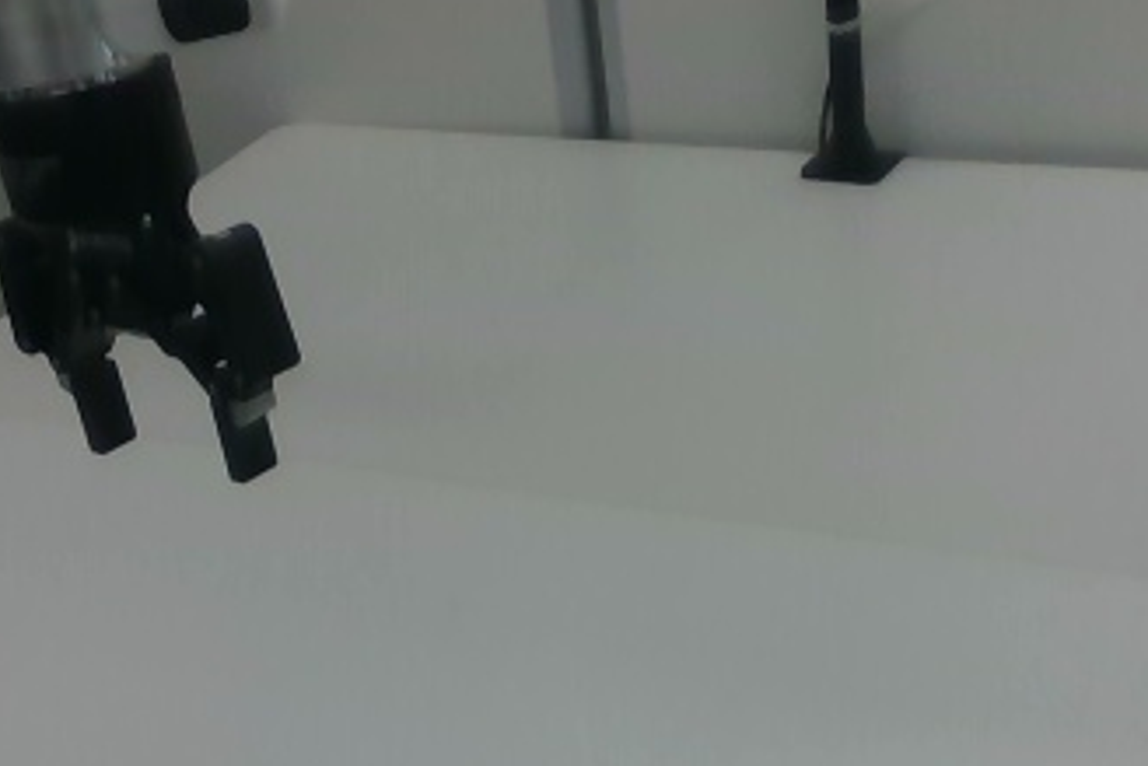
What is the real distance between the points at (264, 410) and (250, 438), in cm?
1.3
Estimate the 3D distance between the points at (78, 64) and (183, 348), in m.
0.115
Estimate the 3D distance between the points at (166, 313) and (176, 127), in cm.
7.1
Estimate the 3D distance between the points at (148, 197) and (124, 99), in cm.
3.8
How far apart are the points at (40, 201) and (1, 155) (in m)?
0.024
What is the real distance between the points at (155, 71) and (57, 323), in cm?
11.6
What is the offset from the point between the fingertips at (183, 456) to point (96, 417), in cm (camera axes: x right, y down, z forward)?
-4.0, -1.8, 1.6
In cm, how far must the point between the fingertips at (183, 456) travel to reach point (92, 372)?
5.6
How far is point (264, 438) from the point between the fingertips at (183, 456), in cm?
5.6
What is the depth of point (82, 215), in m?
0.809
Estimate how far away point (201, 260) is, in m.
0.803
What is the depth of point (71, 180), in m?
0.803
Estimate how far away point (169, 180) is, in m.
0.820
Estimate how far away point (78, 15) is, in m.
0.773
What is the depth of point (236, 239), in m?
0.811
